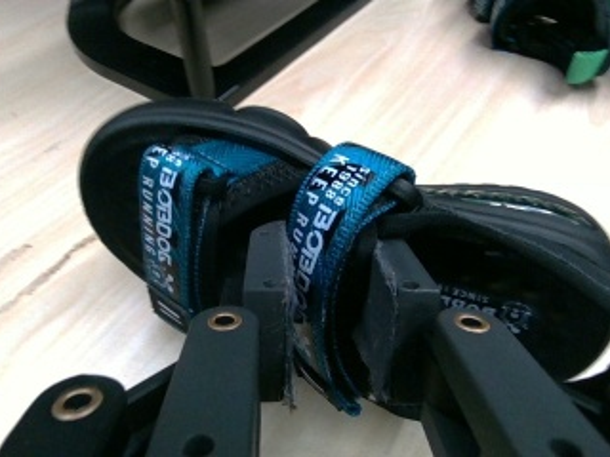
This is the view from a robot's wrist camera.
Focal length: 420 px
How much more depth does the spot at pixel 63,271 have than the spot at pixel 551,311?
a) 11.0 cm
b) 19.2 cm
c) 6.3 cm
a) 11.0 cm
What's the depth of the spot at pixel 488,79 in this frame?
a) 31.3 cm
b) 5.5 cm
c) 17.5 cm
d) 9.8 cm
a) 31.3 cm
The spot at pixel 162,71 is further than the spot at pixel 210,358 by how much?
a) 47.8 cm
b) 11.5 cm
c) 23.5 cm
c) 23.5 cm
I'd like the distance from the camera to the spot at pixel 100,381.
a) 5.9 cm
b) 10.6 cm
a) 5.9 cm
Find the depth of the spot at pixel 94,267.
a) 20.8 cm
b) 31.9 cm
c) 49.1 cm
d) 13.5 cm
a) 20.8 cm
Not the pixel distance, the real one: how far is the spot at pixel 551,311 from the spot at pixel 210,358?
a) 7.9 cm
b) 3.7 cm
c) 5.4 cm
a) 7.9 cm
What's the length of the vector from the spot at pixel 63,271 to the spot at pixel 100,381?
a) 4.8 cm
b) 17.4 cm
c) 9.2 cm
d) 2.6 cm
b) 17.4 cm
